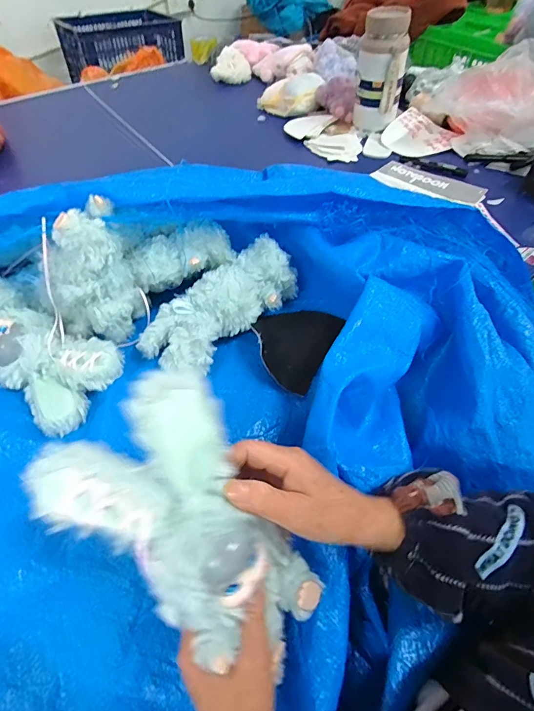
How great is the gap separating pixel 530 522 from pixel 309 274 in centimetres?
35.9

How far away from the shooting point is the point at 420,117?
843 millimetres

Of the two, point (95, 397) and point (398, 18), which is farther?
point (398, 18)

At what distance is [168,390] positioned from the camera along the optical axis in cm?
27.2

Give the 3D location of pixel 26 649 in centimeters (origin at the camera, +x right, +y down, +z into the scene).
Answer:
(-20.0, 24.4, 32.1)

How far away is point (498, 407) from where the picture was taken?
411mm

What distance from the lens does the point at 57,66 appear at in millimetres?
1766

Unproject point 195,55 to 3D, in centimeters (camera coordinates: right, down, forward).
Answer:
(-23.0, -95.8, 123.4)

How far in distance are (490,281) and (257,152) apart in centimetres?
60.5

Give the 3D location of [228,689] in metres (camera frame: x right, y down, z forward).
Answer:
(-0.025, 0.222, 0.257)

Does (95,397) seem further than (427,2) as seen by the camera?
No

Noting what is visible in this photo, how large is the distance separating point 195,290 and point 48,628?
36.3cm

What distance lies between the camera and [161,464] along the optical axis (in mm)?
267

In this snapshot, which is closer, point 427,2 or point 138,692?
point 138,692

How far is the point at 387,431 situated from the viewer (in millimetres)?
419

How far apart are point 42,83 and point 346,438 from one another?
5.035 feet

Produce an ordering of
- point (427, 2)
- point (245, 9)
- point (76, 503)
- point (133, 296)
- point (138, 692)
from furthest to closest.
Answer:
point (245, 9)
point (427, 2)
point (133, 296)
point (138, 692)
point (76, 503)

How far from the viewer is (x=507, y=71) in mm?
708

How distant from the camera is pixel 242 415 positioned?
17.08 inches

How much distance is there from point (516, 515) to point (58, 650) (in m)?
0.394

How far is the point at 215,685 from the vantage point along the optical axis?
0.259 m

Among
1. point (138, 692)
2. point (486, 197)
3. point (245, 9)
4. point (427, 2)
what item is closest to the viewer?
point (138, 692)

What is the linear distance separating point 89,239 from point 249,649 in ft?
1.347
